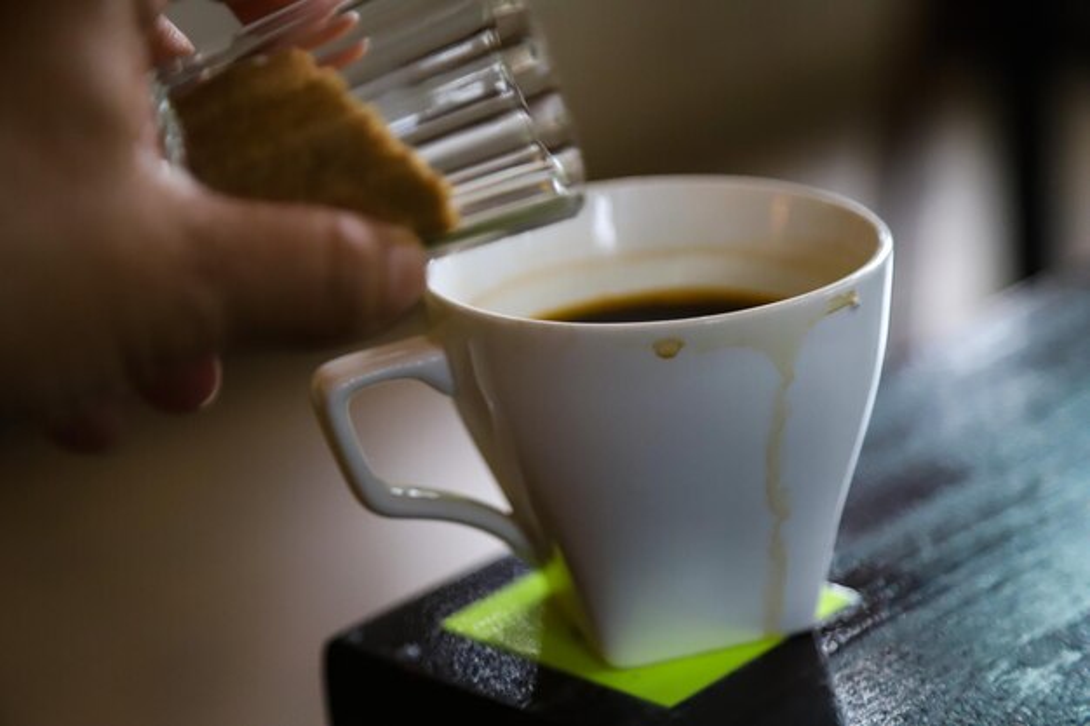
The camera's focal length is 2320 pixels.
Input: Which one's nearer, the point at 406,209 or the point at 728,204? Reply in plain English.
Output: Closer: the point at 406,209
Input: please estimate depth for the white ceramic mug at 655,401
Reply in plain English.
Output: Its depth is about 39.7 cm.
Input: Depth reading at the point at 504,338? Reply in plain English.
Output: 40.3 cm.
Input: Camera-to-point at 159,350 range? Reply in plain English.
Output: Somewhere near 35.5 cm.
